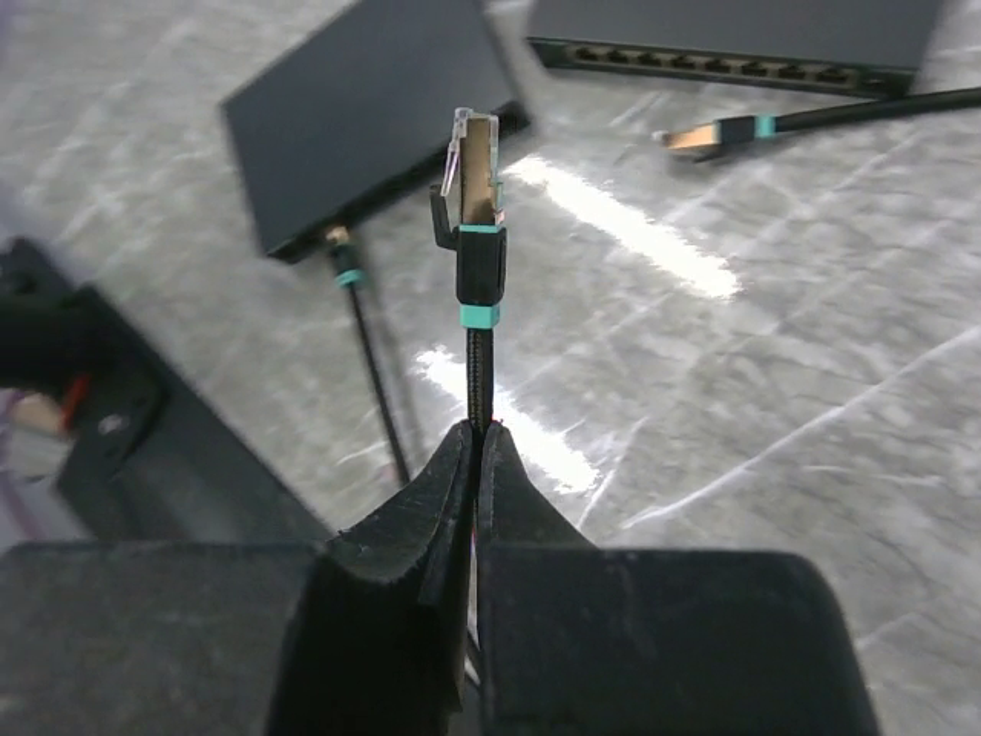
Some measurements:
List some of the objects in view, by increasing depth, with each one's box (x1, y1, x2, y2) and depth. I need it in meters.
black network switch: [527, 0, 943, 98]; 0.218 m
black network switch: [224, 0, 527, 262]; 0.304 m

